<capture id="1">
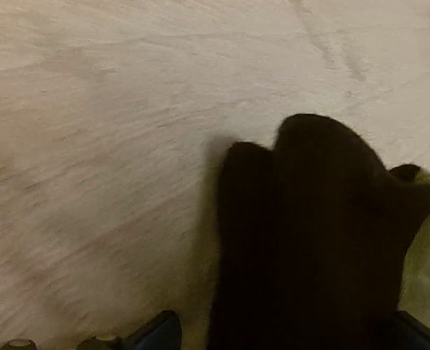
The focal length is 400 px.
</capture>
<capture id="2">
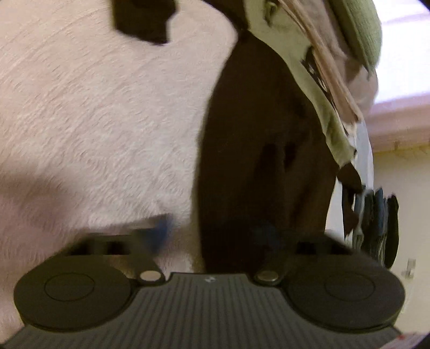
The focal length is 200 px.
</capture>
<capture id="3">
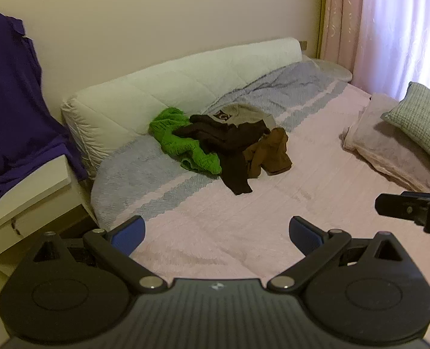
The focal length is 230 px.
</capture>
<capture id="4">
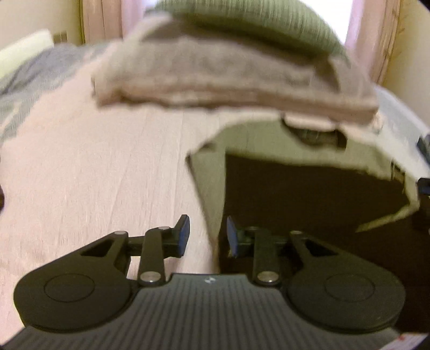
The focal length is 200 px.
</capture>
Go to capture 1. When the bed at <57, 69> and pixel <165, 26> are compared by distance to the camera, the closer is the bed at <57, 69>.
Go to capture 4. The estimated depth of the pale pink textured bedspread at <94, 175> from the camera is 0.249 metres.
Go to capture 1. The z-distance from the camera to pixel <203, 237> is 0.173 metres.
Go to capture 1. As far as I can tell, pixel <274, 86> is 0.233 metres from the camera.
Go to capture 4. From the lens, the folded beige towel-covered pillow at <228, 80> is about 0.363 metres away.
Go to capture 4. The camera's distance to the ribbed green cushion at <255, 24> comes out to 0.321 metres.
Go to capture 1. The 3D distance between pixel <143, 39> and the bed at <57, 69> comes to 0.048 metres.
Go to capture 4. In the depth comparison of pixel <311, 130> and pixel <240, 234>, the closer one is pixel <240, 234>.
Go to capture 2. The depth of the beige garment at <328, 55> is 0.465 metres.
